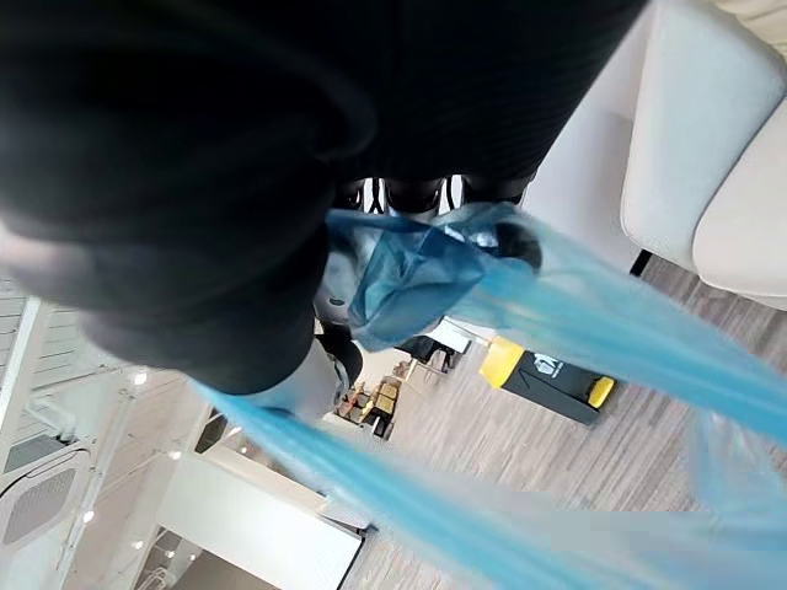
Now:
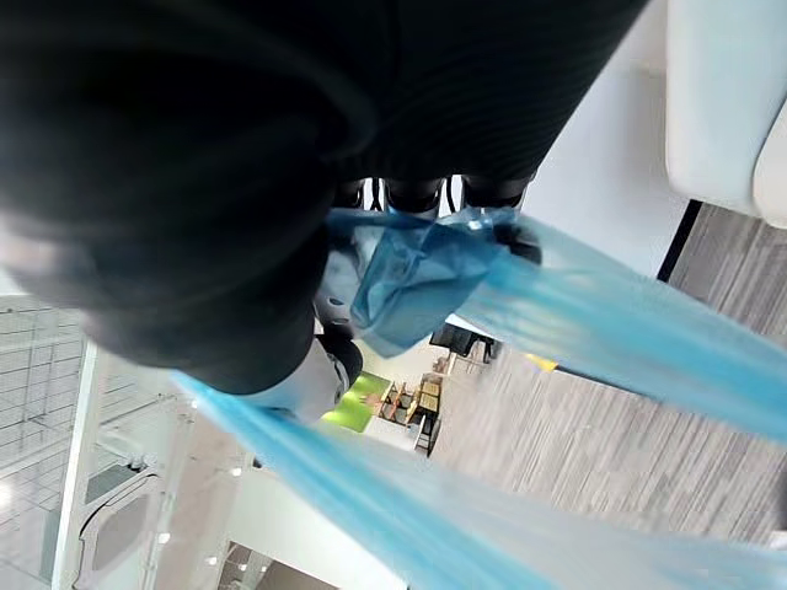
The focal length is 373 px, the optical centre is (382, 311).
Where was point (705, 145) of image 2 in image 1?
[656, 199]
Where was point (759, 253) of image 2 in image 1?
[695, 304]
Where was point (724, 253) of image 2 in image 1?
hidden
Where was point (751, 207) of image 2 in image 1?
[690, 263]
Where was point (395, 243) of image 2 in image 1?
moved
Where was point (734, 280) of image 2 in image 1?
hidden
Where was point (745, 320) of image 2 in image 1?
hidden
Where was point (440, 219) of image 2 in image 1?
moved
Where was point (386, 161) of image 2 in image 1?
on the gripper
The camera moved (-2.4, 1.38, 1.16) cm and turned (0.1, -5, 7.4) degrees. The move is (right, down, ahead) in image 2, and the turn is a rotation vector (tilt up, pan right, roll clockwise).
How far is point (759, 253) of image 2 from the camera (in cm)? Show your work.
In image 1: (695, 304)
Lens distortion: small
Without the rotation = (695, 304) rotated by (-0.1, 5, -7.4) degrees = (751, 258)
Disparity in x = 751 - 759 = -8 px, too small to triangulate
Estimated depth ≈ 109.1 cm
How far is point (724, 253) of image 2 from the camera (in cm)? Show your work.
In image 1: hidden, so can't triangulate
Estimated depth ≈ 123.6 cm
